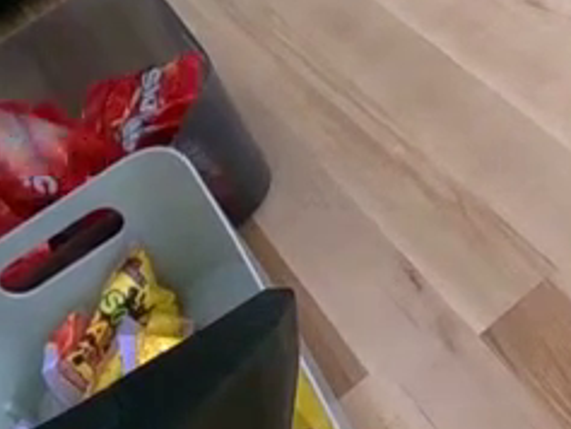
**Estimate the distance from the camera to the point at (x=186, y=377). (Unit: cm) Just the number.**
8.0

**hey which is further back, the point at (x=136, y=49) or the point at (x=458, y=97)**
point at (x=136, y=49)

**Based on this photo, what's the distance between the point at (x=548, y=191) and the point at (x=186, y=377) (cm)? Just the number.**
28.7

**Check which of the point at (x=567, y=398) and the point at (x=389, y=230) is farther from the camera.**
point at (x=389, y=230)

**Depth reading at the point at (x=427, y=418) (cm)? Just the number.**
30.5

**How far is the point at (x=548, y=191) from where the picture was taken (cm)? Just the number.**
33.7

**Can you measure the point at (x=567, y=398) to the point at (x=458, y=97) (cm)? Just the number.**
17.0

